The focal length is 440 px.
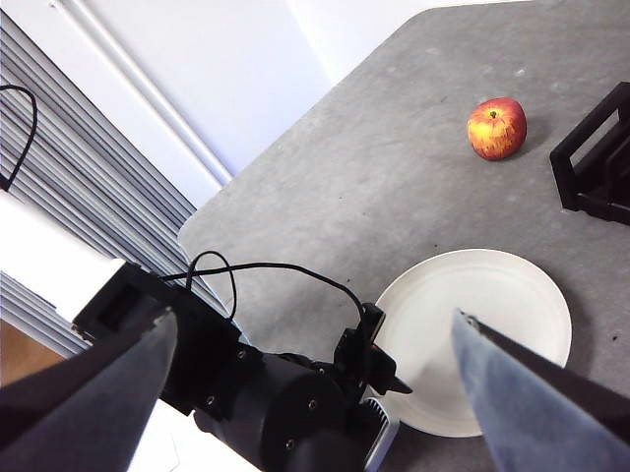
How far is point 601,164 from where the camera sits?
459 millimetres

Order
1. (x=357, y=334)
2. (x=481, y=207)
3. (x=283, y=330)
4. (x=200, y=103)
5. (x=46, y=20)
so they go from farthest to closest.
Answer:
(x=200, y=103)
(x=46, y=20)
(x=283, y=330)
(x=481, y=207)
(x=357, y=334)

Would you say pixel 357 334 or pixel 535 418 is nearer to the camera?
pixel 535 418

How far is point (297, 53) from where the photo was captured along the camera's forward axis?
152.5 centimetres

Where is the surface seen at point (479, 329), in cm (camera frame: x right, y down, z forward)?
(4.1, 2.5, 11.8)

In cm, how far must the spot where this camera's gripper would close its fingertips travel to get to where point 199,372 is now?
18.5

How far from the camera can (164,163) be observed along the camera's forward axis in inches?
60.24

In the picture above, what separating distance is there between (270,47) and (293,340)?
3.926ft

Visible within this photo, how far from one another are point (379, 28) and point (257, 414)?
113.7 cm

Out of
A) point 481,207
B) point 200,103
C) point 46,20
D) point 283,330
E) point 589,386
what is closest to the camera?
point 589,386

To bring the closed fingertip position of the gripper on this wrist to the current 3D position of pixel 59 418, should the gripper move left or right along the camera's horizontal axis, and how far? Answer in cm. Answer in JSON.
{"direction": "left", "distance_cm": 4.6}

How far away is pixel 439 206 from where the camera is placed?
58.3 cm

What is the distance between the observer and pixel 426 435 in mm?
406

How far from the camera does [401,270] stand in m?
0.547

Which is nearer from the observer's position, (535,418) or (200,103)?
(535,418)

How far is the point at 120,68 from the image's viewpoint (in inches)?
53.22

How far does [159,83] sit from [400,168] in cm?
104.3

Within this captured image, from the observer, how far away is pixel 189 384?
0.935 ft

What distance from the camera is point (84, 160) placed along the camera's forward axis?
140.5 centimetres

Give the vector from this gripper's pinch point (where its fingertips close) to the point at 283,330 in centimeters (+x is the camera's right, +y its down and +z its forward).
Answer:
(-5.1, 10.1, 45.0)

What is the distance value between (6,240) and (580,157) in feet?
1.844

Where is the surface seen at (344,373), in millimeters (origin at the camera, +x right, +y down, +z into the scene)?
(17, 110, 350)

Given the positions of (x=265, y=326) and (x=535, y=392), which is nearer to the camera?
(x=535, y=392)

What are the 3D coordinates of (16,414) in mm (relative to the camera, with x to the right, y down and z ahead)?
(-48, 28, 69)

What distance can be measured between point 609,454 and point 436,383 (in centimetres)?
37.8

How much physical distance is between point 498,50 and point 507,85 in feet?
0.362

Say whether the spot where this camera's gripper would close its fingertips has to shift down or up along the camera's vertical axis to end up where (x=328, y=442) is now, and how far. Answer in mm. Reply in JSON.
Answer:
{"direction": "down", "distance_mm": 57}
